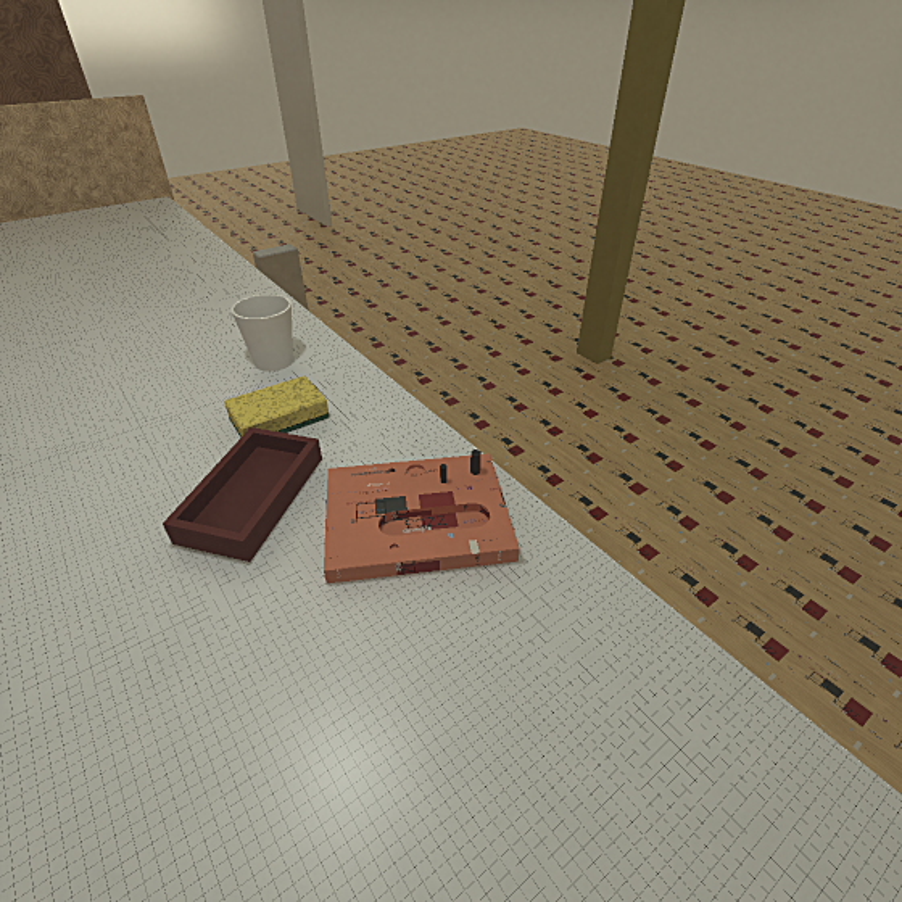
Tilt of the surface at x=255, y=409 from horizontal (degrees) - 0°
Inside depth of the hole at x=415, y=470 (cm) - 0.4 centimeters
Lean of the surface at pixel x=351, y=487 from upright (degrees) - 90°
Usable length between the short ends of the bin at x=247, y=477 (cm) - 12.7 centimeters
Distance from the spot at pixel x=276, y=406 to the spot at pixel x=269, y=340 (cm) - 11.9 centimeters
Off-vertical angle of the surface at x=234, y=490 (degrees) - 89°
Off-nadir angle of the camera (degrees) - 51°
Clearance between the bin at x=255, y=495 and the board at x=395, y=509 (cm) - 2.2 centimeters
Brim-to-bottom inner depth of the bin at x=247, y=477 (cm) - 1.9 centimeters
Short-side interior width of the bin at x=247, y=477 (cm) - 6.2 centimeters
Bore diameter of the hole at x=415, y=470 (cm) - 1.8 centimeters
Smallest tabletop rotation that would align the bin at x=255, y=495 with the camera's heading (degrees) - 15°
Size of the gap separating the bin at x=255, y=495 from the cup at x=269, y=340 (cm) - 15.2 centimeters
